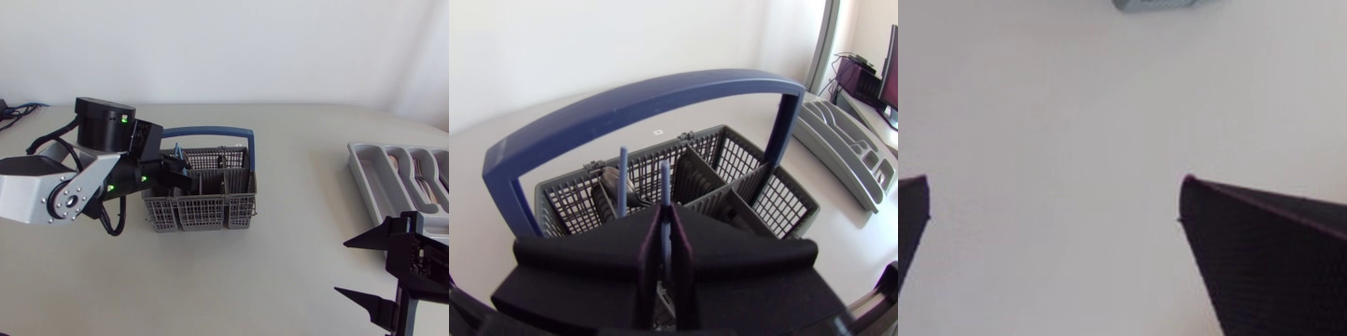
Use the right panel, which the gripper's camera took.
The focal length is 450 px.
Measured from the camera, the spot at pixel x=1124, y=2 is 29.1 centimeters away.
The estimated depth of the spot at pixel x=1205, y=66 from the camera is 31.9 centimeters.
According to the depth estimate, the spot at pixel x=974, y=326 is 19.6 centimeters from the camera.
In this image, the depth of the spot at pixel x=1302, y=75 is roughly 37.1 centimeters.
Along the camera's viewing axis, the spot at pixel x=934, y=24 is 23.3 centimeters out.
